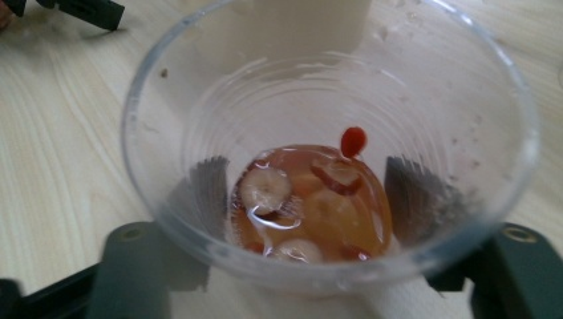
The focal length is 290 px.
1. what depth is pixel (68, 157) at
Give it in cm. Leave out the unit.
17.3
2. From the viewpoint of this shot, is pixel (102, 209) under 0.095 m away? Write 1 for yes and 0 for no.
0
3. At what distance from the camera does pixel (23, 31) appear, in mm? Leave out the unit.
256
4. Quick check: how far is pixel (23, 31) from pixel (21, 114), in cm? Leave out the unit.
11.4
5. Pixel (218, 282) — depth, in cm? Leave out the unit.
12.8
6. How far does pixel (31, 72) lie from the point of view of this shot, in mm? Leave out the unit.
222
